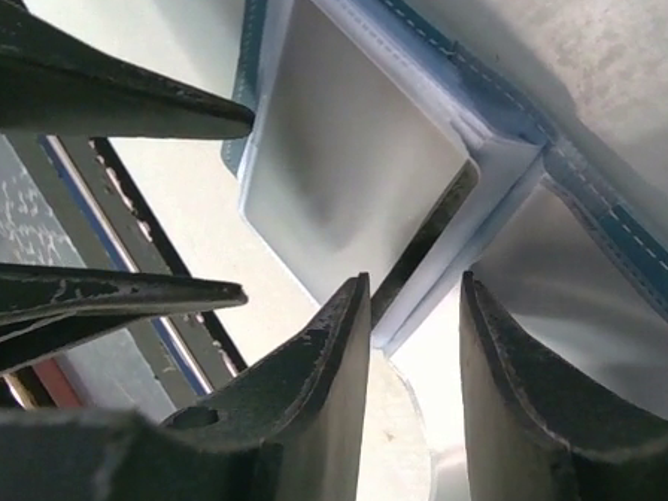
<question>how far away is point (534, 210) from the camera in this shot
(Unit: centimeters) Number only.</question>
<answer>12.5</answer>
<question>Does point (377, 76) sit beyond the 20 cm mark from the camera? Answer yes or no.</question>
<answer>No.</answer>
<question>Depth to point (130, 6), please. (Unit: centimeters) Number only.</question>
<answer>22.2</answer>
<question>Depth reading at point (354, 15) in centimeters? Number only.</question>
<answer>12.1</answer>
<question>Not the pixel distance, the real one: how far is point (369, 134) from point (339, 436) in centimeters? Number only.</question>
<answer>6.8</answer>
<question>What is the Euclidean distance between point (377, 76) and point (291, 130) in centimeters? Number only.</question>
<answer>3.7</answer>
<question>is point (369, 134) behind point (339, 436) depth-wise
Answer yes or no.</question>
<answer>Yes.</answer>
